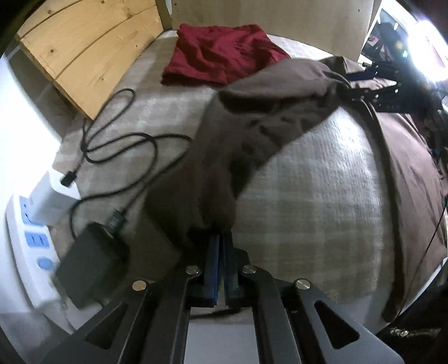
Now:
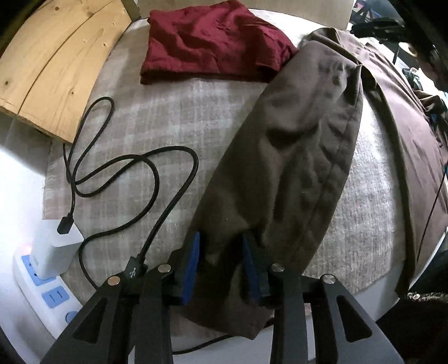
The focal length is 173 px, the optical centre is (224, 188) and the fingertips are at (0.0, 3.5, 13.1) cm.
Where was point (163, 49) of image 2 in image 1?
[184, 58]
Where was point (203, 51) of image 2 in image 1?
[217, 64]
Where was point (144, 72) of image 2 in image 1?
[165, 74]
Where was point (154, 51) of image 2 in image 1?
[176, 59]
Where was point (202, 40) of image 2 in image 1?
[218, 55]
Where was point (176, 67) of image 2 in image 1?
[192, 74]
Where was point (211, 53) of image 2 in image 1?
[223, 67]
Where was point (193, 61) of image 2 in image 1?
[206, 71]
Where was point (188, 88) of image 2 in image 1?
[198, 93]
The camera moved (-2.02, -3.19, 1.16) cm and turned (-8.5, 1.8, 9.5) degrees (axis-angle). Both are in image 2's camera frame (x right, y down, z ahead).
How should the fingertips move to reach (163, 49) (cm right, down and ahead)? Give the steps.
Same point in image 1: (184, 58)
Lens distortion: too large to triangulate
Estimated depth ≈ 15.0 cm
Right of the camera ≈ -7.4 cm
Down from the camera ≈ -17.0 cm
Offset = (right, down, depth) − fingertips = (-7.4, -17.0, 15.0) − (0.0, 3.5, 13.1) = (-7.4, -20.5, 1.9) cm
Between the fingers? no
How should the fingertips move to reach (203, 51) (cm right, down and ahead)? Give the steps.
Same point in image 1: (217, 64)
Lens distortion: too large to triangulate
Estimated depth ≈ 15.2 cm
Right of the camera ≈ -2.4 cm
Down from the camera ≈ -15.8 cm
Offset = (right, down, depth) − fingertips = (-2.4, -15.8, 15.2) − (0.0, 3.5, 13.1) = (-2.4, -19.3, 2.1) cm
Between the fingers? no
